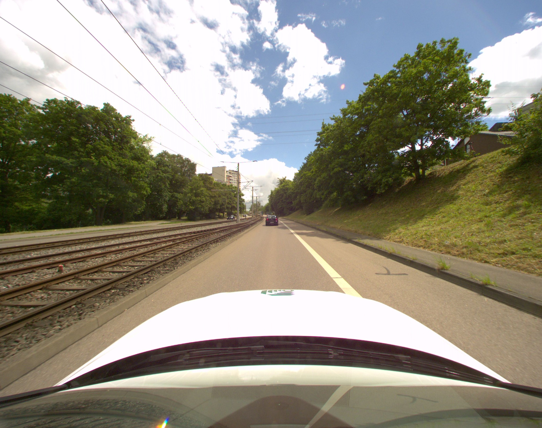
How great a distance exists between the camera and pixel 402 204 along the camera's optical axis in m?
14.8

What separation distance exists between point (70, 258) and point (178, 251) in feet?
11.6

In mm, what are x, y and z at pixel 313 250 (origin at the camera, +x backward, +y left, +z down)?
(-8433, -1603, 1558)

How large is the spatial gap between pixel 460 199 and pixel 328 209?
25.6 metres

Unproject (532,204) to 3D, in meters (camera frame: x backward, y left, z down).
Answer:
(-6.74, -8.56, -0.26)

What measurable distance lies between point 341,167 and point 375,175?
234 inches

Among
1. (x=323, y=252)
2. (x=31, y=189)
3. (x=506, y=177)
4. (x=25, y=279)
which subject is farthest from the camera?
(x=31, y=189)

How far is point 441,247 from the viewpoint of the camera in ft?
22.2

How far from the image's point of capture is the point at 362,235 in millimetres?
11913

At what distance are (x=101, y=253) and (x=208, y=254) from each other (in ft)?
13.3

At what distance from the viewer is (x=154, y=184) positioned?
40.4m

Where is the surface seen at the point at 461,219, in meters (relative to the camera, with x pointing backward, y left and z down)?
(-8.28, -7.63, 0.25)

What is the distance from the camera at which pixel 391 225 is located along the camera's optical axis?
38.7 ft

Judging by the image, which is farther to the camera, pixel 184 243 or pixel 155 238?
pixel 155 238

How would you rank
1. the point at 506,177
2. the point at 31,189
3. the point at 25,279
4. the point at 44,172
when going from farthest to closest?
the point at 31,189, the point at 44,172, the point at 506,177, the point at 25,279

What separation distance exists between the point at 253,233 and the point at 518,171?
15.4m

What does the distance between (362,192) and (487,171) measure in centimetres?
1445

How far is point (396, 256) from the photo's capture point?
6.47m

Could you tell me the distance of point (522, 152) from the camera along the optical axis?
978cm

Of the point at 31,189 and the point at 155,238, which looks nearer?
the point at 155,238

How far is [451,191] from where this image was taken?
11.9 metres

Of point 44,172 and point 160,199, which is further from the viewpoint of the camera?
point 160,199

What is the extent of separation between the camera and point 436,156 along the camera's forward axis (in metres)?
15.9
